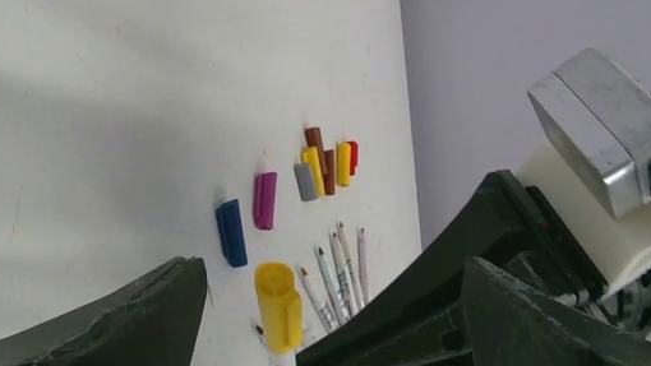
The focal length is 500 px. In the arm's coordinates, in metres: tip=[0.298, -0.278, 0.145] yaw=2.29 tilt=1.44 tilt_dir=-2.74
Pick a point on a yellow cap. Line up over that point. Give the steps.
Yellow cap: at (280, 299)
Where the gripper would land: (40, 295)
Offset right in the picture ≈ -0.008 m, after correcting for the viewing angle (in raw pixels, the point is right of the landing spot)
Offset up in the picture ≈ -0.009 m
Picture right, in the arm's axes = (cos(yaw), sin(yaw)) = (cos(2.29), sin(2.29)) = (-0.659, 0.752)
Picture up, in the arm's axes = (-sin(yaw), cos(yaw)) = (-0.752, -0.659)
Move = offset right × picture right + offset up × picture up = -0.008 × (-0.659, 0.752) + (-0.009) × (-0.752, -0.659) = (0.012, 0.000) m
Target = tip + move = (0.298, -0.278) + (0.012, 0.000) = (0.310, -0.278) m
Distance to move = √(0.012² + 0.000²) = 0.012 m
Lined up before moving (within 0.02 m)? 0.012 < 0.02, so yes
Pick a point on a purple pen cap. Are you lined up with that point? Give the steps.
Purple pen cap: at (266, 180)
Where the gripper would land: (40, 295)
Offset right in the picture ≈ 0.140 m
Offset up in the picture ≈ 0.104 m
Picture right, in the arm's axes = (cos(yaw), sin(yaw)) = (cos(2.29), sin(2.29)) = (-0.659, 0.752)
Picture up, in the arm's axes = (-sin(yaw), cos(yaw)) = (-0.752, -0.659)
Move = offset right × picture right + offset up × picture up = 0.140 × (-0.659, 0.752) + 0.104 × (-0.752, -0.659) = (-0.170, 0.037) m
Target = tip + move = (0.298, -0.278) + (-0.170, 0.037) = (0.128, -0.241) m
Distance to move = √((-0.170)² + 0.037²) = 0.174 m
Lined up (within 0.02 m)? 0.174 ≥ 0.02, so no
